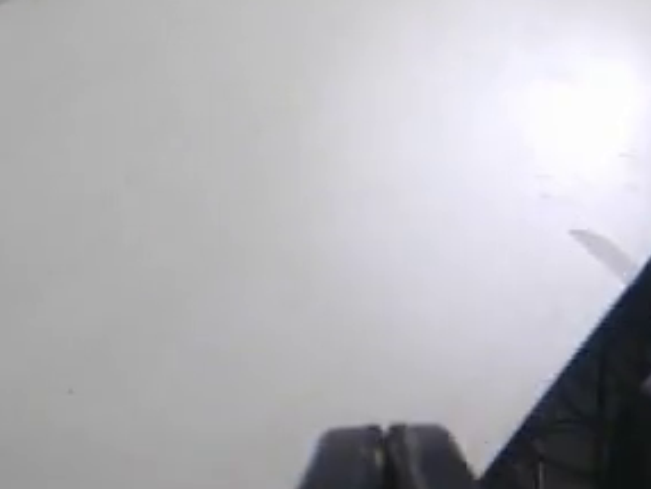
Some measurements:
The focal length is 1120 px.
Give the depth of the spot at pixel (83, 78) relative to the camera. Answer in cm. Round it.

57 centimeters

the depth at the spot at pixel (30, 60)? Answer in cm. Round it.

57 centimeters

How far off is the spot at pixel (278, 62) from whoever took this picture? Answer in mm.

635 millimeters

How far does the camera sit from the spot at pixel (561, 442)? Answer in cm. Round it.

154 centimeters

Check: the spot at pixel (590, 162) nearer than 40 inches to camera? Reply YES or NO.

YES

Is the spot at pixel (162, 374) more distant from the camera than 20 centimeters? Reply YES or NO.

YES

